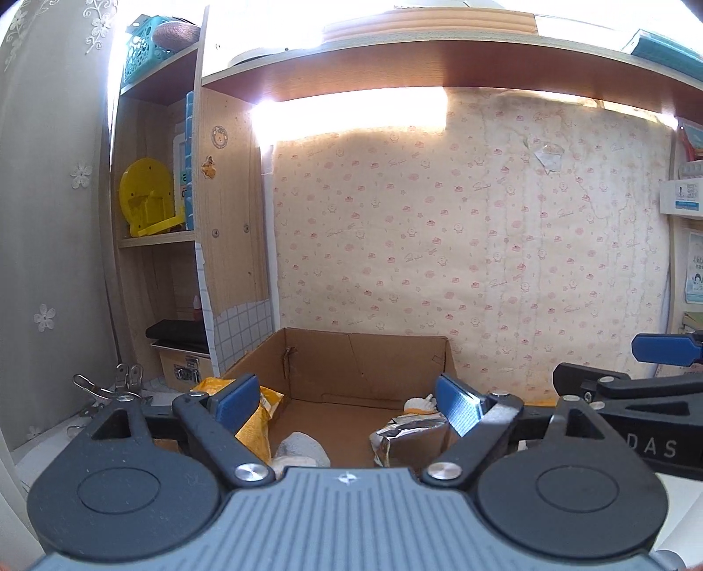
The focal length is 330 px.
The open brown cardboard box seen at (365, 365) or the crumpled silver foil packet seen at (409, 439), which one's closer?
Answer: The crumpled silver foil packet.
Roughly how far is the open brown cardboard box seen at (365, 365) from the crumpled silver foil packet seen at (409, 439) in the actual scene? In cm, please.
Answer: 15.8 cm.
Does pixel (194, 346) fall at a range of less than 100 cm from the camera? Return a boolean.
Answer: True
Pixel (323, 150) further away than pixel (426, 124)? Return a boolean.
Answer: True
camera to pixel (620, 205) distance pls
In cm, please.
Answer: 28.3 cm.
